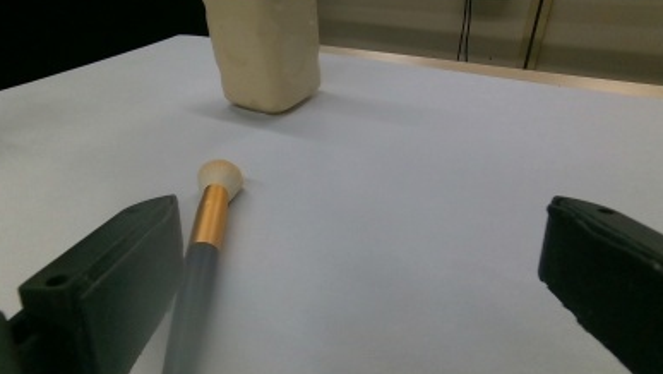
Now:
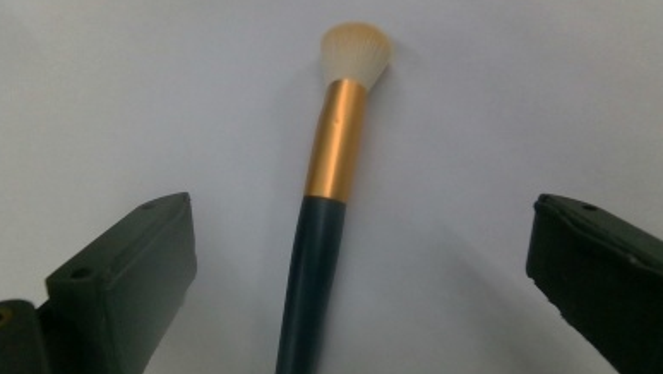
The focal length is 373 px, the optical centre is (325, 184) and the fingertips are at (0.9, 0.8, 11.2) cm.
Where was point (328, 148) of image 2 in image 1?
[206, 217]
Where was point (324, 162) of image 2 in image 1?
[205, 222]
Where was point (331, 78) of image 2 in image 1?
[205, 187]
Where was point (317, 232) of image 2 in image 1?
[202, 264]
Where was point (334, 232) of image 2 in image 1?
[215, 264]
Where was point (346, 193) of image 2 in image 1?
[221, 247]
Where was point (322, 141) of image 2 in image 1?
[202, 212]
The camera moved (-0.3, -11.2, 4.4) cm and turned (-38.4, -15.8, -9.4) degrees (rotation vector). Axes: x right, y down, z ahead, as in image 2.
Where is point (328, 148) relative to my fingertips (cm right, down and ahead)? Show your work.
Match in image 1: (206, 217)
Lens distortion: small
Corrected for the turn = (206, 217) rotated by (38.4, 15.8, 9.4) degrees = (323, -72)
Parallax in y = -72 − 148 = -220 px
Pixels from centre = -72 − 184 = -256 px
Depth = (focal length × move down − pixels from centre × move ahead) ÷ parallax = (373 × (-11.2) − (-256) × 4.4) ÷ (-220) = (-4177.6 − (-1126.4)) ÷ (-220) = -3051.2 ÷ (-220) = 13.9 cm
Right of the camera = (x − centre x) × depth ÷ focal length = (328 − 325) × 13.9 ÷ 373 = 0.1 cm
Down from the camera = (y − centre y) × depth ÷ focal length = (148 − 184) × 13.9 ÷ 373 = -1.3 cm
From the fingertips = (right, down, depth) − fingertips = (0.1, -1.3, 13.9) − (0.9, 0.8, 11.2) = (-0.8, -2.1, 2.7) cm
Would closing now pinch that exact spot? no
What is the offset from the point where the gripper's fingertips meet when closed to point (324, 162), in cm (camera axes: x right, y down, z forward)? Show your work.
Match in image 1: (205, 222)
Lens distortion: small
Corrected for the turn = (205, 222) rotated by (38.4, 15.8, 9.4) degrees = (321, -65)
Parallax in y = -65 − 162 = -227 px
Pixels from centre = -65 − 184 = -249 px
Depth = (focal length × move down − pixels from centre × move ahead) ÷ parallax = (373 × (-11.2) − (-249) × 4.4) ÷ (-227) = (-4177.6 − (-1095.6)) ÷ (-227) = -3082 ÷ (-227) = 13.6 cm
Right of the camera = (x − centre x) × depth ÷ focal length = (324 − 325) × 13.6 ÷ 373 = 0.0 cm
Down from the camera = (y − centre y) × depth ÷ focal length = (162 − 184) × 13.6 ÷ 373 = -0.8 cm
From the fingertips = (right, down, depth) − fingertips = (0.0, -0.8, 13.6) − (0.9, 0.8, 11.2) = (-0.9, -1.6, 2.4) cm
Would closing now pinch that exact spot? no
